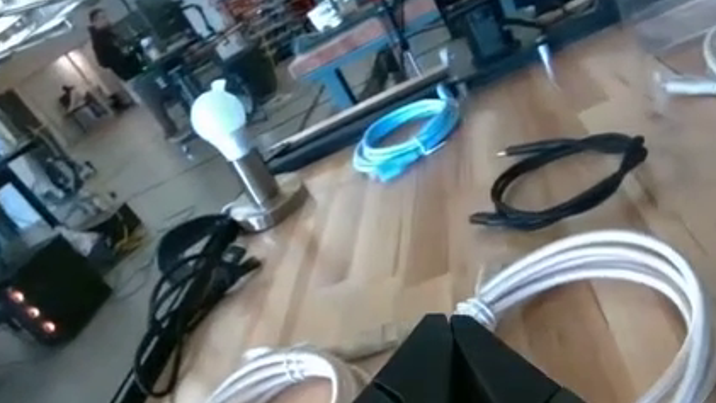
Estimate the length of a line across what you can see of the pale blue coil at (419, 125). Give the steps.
Physical span ≈ 12.6 cm
Opposite edges: (356, 169), (457, 100)
Apparent span = √((457 - 356)² + (169 - 100)²) = 122 px
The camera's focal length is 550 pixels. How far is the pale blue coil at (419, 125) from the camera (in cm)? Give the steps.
Depth = focal length × physical span / apparent span = 550 × 12.6 / 122 = 56.8 cm
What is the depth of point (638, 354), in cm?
24.7
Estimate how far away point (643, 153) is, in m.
0.342
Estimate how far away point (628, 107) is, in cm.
42.2
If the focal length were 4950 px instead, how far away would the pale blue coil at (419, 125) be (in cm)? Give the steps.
Depth = focal length × physical span / apparent span = 4950 × 12.6 / 122 = 511.2 cm
